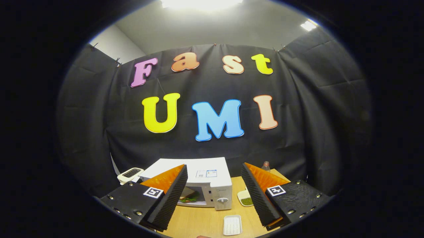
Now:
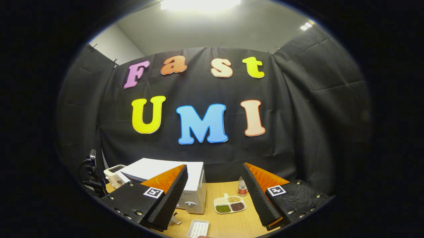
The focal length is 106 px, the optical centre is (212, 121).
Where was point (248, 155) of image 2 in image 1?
[262, 148]
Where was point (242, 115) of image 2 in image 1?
[256, 110]
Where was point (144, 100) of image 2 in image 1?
[156, 98]
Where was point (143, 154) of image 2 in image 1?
[158, 155]
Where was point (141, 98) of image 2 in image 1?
[153, 96]
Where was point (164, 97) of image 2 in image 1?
[178, 94]
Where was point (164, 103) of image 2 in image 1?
[179, 100]
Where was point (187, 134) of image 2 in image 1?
[205, 130]
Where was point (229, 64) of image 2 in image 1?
[239, 61]
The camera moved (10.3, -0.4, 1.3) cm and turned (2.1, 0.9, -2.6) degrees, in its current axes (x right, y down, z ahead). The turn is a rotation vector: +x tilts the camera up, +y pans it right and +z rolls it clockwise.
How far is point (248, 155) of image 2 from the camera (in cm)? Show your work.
Match in image 1: (262, 148)
Lens distortion: too large to triangulate
Estimated depth: about 70.2 cm
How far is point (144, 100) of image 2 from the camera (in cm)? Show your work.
Match in image 1: (156, 98)
Lens distortion: too large to triangulate
Estimated depth: about 67.4 cm
